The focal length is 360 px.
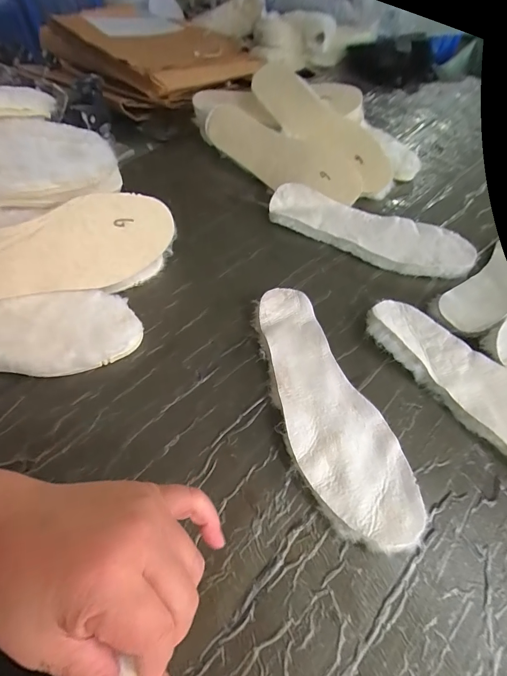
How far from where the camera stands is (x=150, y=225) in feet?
1.395

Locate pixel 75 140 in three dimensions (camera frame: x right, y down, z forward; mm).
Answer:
(-200, -221, 401)

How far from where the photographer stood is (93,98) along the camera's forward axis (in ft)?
1.933

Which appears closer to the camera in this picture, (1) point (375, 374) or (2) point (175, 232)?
(1) point (375, 374)

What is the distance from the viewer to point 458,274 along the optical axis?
0.453m

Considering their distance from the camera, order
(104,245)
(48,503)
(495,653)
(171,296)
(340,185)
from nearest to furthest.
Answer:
(48,503), (495,653), (104,245), (171,296), (340,185)

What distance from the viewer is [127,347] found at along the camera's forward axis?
0.383m

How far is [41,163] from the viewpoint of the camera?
0.364 metres

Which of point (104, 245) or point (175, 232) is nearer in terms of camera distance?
point (104, 245)

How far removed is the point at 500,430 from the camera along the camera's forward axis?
0.329 metres

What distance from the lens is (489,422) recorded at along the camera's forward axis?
0.332 meters

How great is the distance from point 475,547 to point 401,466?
0.264ft

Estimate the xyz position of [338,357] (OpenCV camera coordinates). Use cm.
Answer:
(9.4, 2.2, 39.6)

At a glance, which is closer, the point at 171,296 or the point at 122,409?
the point at 122,409

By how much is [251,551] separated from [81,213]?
1.203 feet

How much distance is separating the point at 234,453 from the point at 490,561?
0.223m

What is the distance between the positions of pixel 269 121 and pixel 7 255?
437 millimetres

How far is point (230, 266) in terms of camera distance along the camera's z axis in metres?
0.475

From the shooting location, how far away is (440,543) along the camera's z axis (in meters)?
0.293

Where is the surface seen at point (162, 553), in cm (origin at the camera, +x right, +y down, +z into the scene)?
(-4.5, 10.7, 17.8)

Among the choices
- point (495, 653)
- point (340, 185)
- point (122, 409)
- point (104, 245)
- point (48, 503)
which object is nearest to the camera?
point (48, 503)

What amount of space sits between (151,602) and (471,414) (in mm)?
314

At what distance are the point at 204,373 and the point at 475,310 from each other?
31.9 cm
